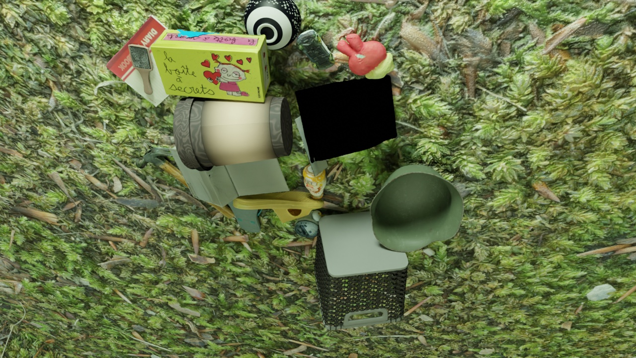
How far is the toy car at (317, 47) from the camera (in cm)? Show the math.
Opposite edges: (302, 32), (328, 68)
Actual size ≈ 9.6 cm
Size in pixels = √((328 − 302)² + (68 − 32)²) = 44 px
Focal length ≈ 460 px
Distance from the camera = focal length × actual size / size in pixels = 460 × 9.6 / 44 = 100.4 cm
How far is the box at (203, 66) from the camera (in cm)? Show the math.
Opposite edges: (154, 59), (269, 67)
Actual size ≈ 23.8 cm
Size in pixels = √((269 − 154)² + (67 − 59)²) = 115 px
Distance from the camera = focal length × actual size / size in pixels = 460 × 23.8 / 115 = 95.2 cm
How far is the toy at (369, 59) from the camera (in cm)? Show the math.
Opposite edges: (348, 34), (383, 77)
Actual size ≈ 12.0 cm
Size in pixels = √((383 − 348)² + (77 − 34)²) = 55 px
Distance from the camera = focal length × actual size / size in pixels = 460 × 12.0 / 55 = 100.4 cm
